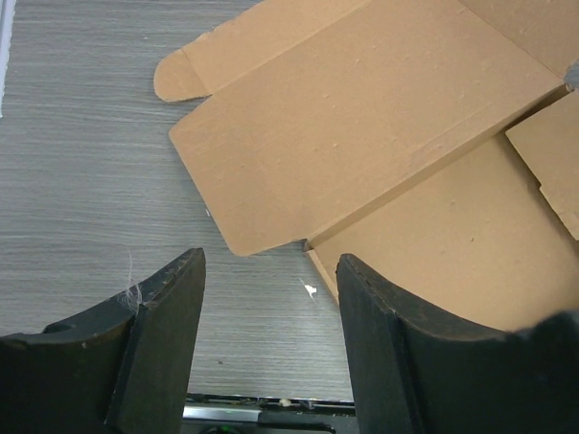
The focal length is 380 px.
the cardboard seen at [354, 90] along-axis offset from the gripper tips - 0.245 meters.
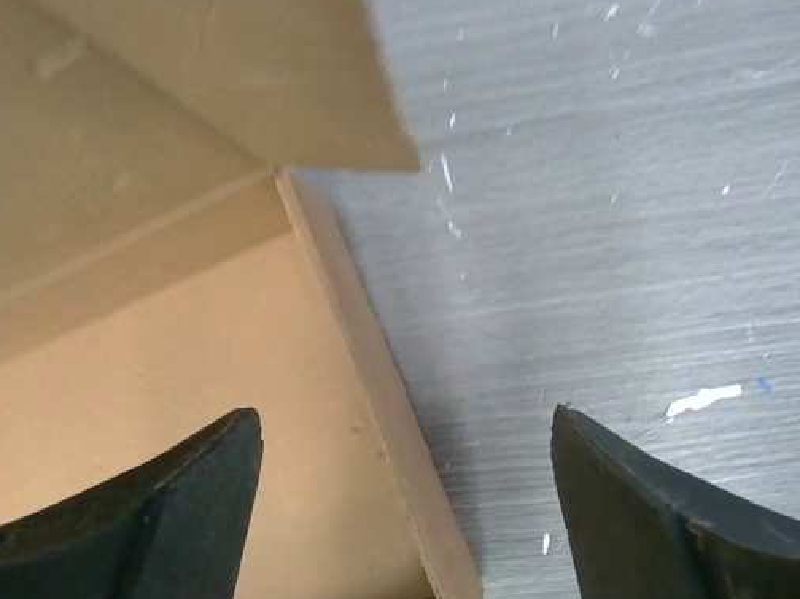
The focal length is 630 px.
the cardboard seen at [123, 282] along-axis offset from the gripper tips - 0.122 meters.
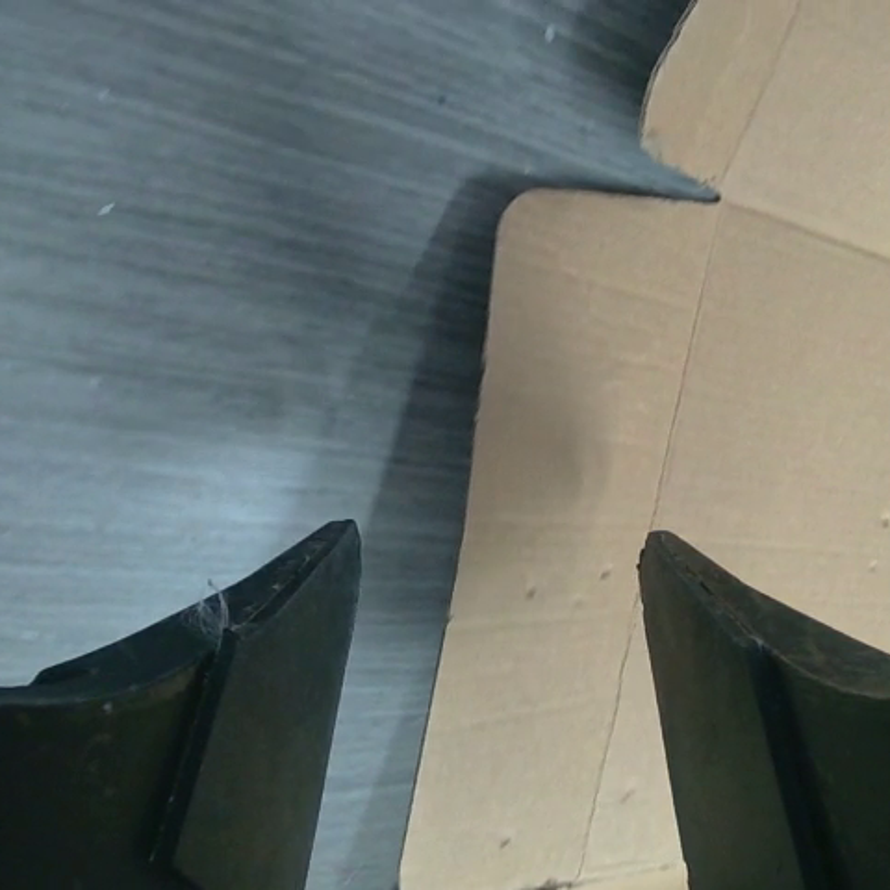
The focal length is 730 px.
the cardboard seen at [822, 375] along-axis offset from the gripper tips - 0.065 meters.
